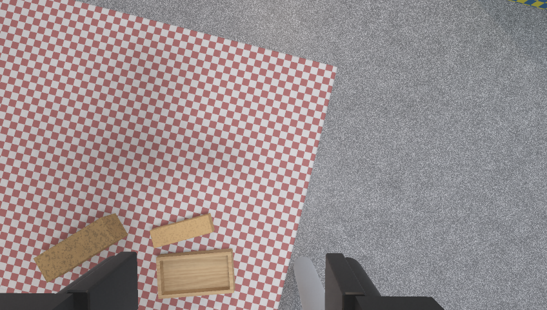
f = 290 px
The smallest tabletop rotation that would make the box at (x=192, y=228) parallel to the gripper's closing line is 15°.
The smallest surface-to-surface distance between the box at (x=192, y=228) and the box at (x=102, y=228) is 4 centimeters.
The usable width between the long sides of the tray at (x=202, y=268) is 5 centimeters.
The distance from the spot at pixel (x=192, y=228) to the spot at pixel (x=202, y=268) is 6 centimeters.
